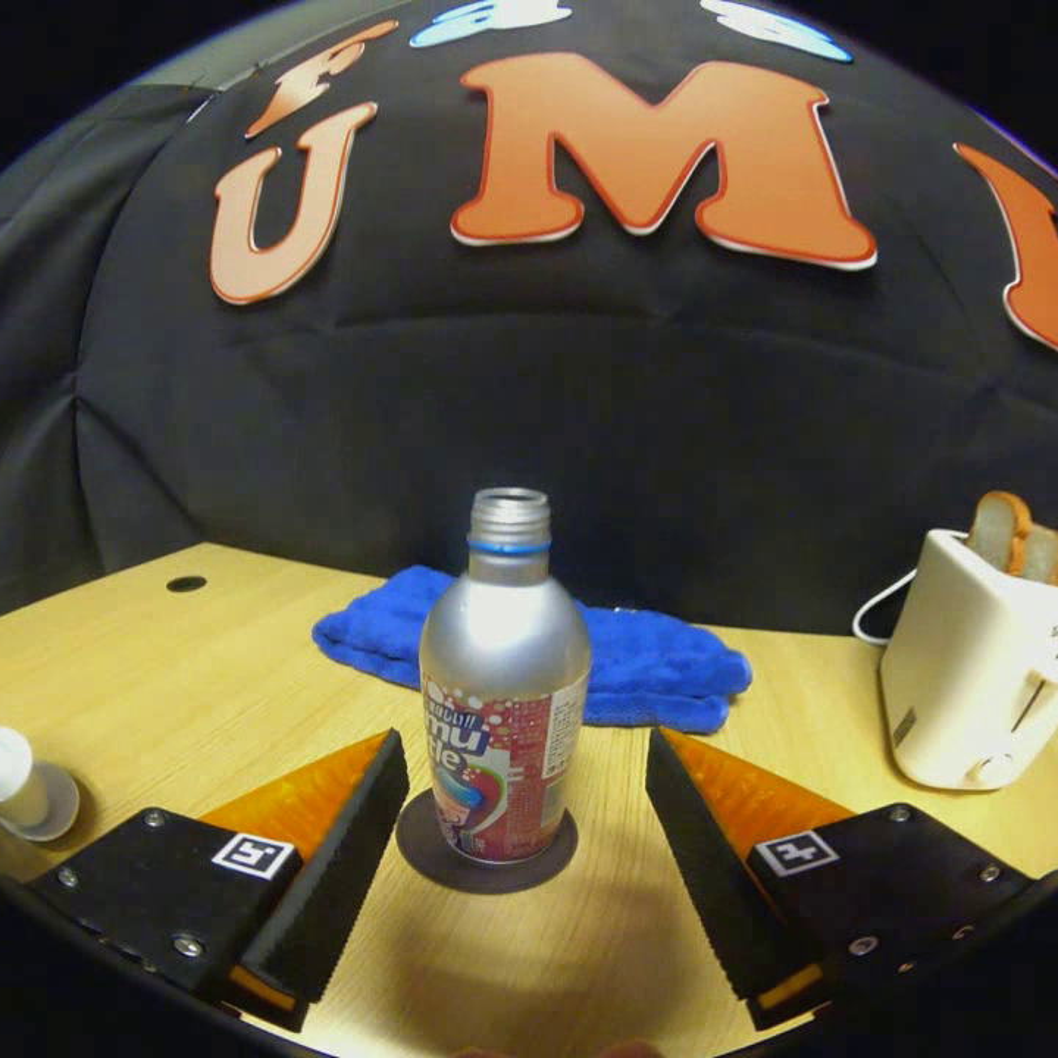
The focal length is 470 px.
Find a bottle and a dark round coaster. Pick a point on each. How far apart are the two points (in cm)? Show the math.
Bottle: at (507, 656), depth ≈ 12.8 cm
Dark round coaster: at (462, 872), depth ≈ 15.9 cm
Offset across the image ≈ 13.1 cm
Depth offset = 15.9 − 12.8 = 3.1 cm
Straight-line distance = √(offset across the image² + depth offset²) = √(13.1² + 3.1²) = 13.5 cm
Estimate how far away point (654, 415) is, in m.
0.359
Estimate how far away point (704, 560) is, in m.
0.398
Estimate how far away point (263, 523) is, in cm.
56.5
